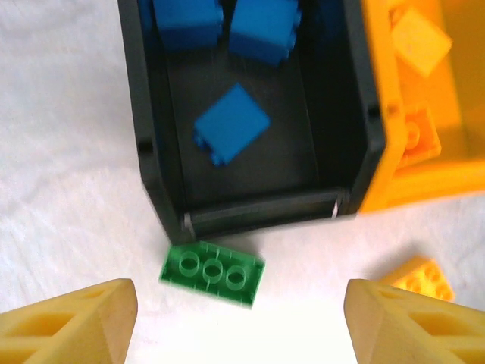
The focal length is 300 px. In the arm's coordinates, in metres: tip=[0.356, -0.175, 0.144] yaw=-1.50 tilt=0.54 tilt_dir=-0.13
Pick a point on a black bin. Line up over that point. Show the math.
Black bin: pixel (308, 170)
Going straight down, the gripper lands at: (220, 247)
Error right in the image ≈ 0.066 m
Error up in the image ≈ 0.053 m
Image right, in the arm's axes = (cos(yaw), sin(yaw)) = (cos(-1.50), sin(-1.50)) = (0.071, -0.997)
Image up, in the arm's axes = (-sin(yaw), cos(yaw)) = (0.997, 0.071)
Move = error right × image right + error up × image up = 0.066 × (0.071, -0.997) + 0.053 × (0.997, 0.071) = (0.058, -0.062) m
Target = tip + move = (0.356, -0.175) + (0.058, -0.062) = (0.414, -0.237) m
Distance to move = √(0.058² + (-0.062)²) = 0.085 m
Lined up before the move (within 0.02 m)? 0.085 ≥ 0.02, so no
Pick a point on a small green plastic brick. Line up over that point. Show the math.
Small green plastic brick: pixel (204, 267)
Going straight down, the gripper lands at: (220, 247)
Error right in the image ≈ -0.010 m
Error up in the image ≈ -0.013 m
Image right, in the arm's axes = (cos(yaw), sin(yaw)) = (cos(-1.50), sin(-1.50)) = (0.071, -0.997)
Image up, in the arm's axes = (-sin(yaw), cos(yaw)) = (0.997, 0.071)
Move = error right × image right + error up × image up = -0.010 × (0.071, -0.997) + (-0.013) × (0.997, 0.071) = (-0.014, 0.009) m
Target = tip + move = (0.356, -0.175) + (-0.014, 0.009) = (0.342, -0.166) m
Distance to move = √((-0.014)² + 0.009²) = 0.017 m
Lined up before the move (within 0.02 m)? 0.017 < 0.02, so yes
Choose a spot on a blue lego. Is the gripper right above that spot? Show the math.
Blue lego: pixel (235, 121)
Going straight down, the gripper lands at: (220, 247)
Error right in the image ≈ 0.008 m
Error up in the image ≈ 0.080 m
Image right, in the arm's axes = (cos(yaw), sin(yaw)) = (cos(-1.50), sin(-1.50)) = (0.071, -0.997)
Image up, in the arm's axes = (-sin(yaw), cos(yaw)) = (0.997, 0.071)
Move = error right × image right + error up × image up = 0.008 × (0.071, -0.997) + 0.080 × (0.997, 0.071) = (0.080, -0.002) m
Target = tip + move = (0.356, -0.175) + (0.080, -0.002) = (0.436, -0.177) m
Distance to move = √(0.080² + (-0.002)²) = 0.080 m
Lined up (within 0.02 m)? 0.080 ≥ 0.02, so no
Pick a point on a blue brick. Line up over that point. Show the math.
Blue brick: pixel (189, 24)
Going straight down, the gripper lands at: (220, 247)
Error right in the image ≈ -0.021 m
Error up in the image ≈ 0.142 m
Image right, in the arm's axes = (cos(yaw), sin(yaw)) = (cos(-1.50), sin(-1.50)) = (0.071, -0.997)
Image up, in the arm's axes = (-sin(yaw), cos(yaw)) = (0.997, 0.071)
Move = error right × image right + error up × image up = -0.021 × (0.071, -0.997) + 0.142 × (0.997, 0.071) = (0.140, 0.031) m
Target = tip + move = (0.356, -0.175) + (0.140, 0.031) = (0.496, -0.144) m
Distance to move = √(0.140² + 0.031²) = 0.143 m
Lined up before the move (within 0.02 m)? 0.143 ≥ 0.02, so no
